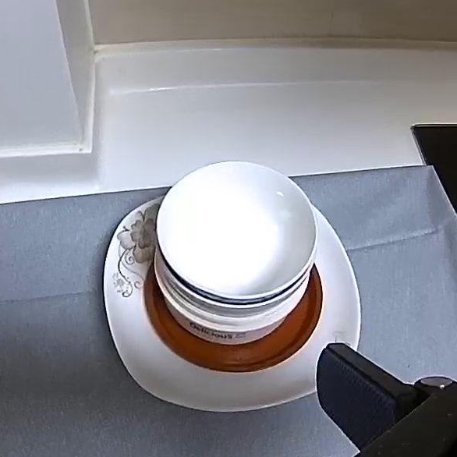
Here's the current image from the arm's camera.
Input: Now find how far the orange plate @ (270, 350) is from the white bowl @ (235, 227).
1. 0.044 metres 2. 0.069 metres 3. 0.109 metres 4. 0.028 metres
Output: 3
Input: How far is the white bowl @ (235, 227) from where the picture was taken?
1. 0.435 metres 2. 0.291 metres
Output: 1
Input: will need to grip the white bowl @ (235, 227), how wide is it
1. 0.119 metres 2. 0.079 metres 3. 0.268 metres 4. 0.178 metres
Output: 1
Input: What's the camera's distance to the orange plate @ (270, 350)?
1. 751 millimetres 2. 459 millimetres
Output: 2
